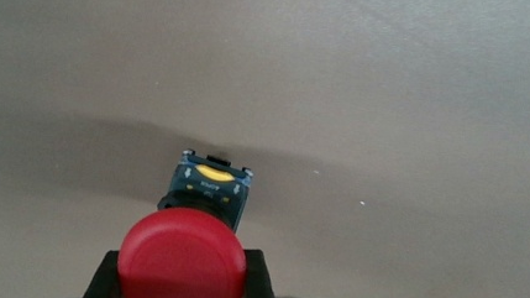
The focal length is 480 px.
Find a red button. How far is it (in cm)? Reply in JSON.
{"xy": [182, 265], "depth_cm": 13.4}
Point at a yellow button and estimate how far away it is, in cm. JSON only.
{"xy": [215, 174], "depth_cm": 17.0}
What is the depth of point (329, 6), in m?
0.209
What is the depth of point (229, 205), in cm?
16.7
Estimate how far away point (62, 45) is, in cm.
21.5
